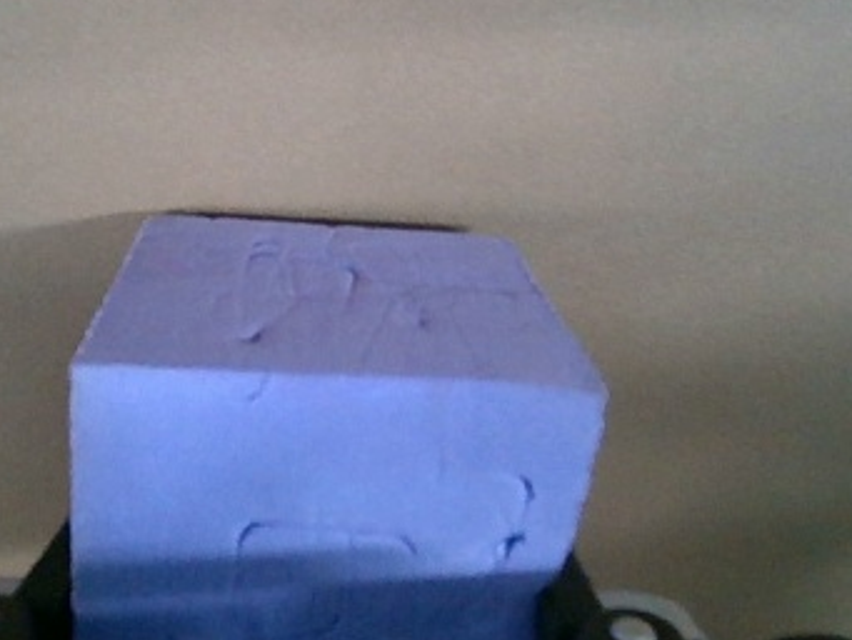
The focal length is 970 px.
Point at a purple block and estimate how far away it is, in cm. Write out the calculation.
Pixel: (336, 426)
Edge pixels: (73, 500), (583, 500)
Size in the image = 583 - 73 = 510 px
Real size ~ 6.0 cm
Depth = focal length * real size / size in the image = 970 * 6.0 / 510 = 11.4 cm
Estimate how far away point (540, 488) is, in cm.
11.6
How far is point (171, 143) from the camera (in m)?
0.163
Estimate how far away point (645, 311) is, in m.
0.190
